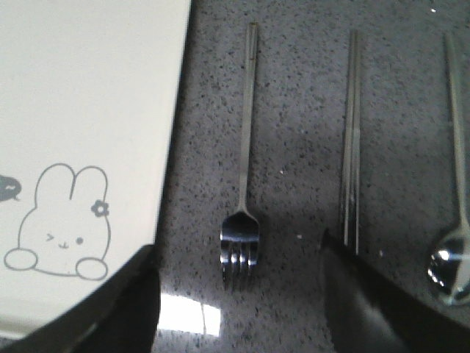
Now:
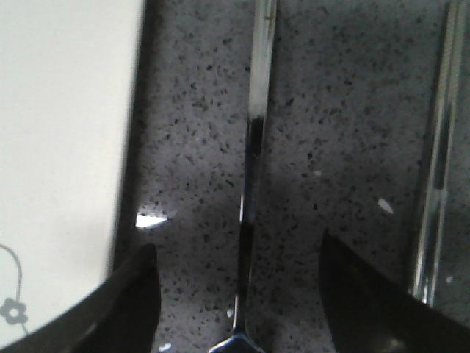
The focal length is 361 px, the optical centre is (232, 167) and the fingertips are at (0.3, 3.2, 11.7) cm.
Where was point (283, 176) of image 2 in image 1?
[265, 126]
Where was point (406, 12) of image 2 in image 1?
[328, 37]
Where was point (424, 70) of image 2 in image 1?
[341, 66]
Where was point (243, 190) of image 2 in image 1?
[241, 134]
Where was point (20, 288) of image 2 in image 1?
[106, 194]
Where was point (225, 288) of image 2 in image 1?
[232, 194]
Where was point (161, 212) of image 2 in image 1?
[193, 148]
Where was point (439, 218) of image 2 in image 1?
[355, 140]
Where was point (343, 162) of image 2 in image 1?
[299, 117]
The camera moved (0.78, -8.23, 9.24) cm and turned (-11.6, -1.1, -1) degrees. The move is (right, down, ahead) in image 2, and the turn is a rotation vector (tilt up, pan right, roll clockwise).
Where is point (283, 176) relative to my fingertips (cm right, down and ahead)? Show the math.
Match in image 1: (265, 126)
Lens distortion: small
Without the rotation = (265, 126) rotated by (11.6, 1.1, 1) degrees = (275, 50)
Parallax in y = 50 - 176 = -126 px
Pixels from centre = 50 - 167 = -117 px
Depth = (focal length · move down - pixels from centre · move ahead) / parallax = (361 · (-8.23) - (-117) · 9.24) / (-126) = (-2971.03 - (-1081.08)) / (-126) = -1889.95 / (-126) = 15.0 cm
Right of the camera = (x - centre x) · depth / focal length = (283 - 232) · 15.0 / 361 = 2.1 cm
Down from the camera = (y - centre y) · depth / focal length = (176 - 167) · 15.0 / 361 = 0.4 cm
From the fingertips = (right, down, depth) - fingertips = (2.1, 0.4, 15.0) - (0.3, 3.2, 11.7) = (1.8, -2.8, 3.3) cm
If I closed now, would that point be between the fingertips? no
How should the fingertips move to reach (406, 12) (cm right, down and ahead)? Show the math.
Match in image 1: (328, 37)
Lens distortion: small
Without the rotation = (328, 37) rotated by (11.6, 1.1, 1) degrees = (349, -52)
Parallax in y = -52 - 12 = -64 px
Pixels from centre = -52 - 167 = -219 px
Depth = (focal length · move down - pixels from centre · move ahead) / parallax = (361 · (-8.23) - (-219) · 9.24) / (-64) = (-2971.03 - (-2023.56)) / (-64) = -947.47 / (-64) = 14.8 cm
Right of the camera = (x - centre x) · depth / focal length = (406 - 232) · 14.8 / 361 = 7.1 cm
Down from the camera = (y - centre y) · depth / focal length = (12 - 167) · 14.8 / 361 = -6.4 cm
From the fingertips = (right, down, depth) - fingertips = (7.1, -6.4, 14.8) - (0.3, 3.2, 11.7) = (6.8, -9.6, 3.1) cm
If I closed now, would that point be between the fingertips? no
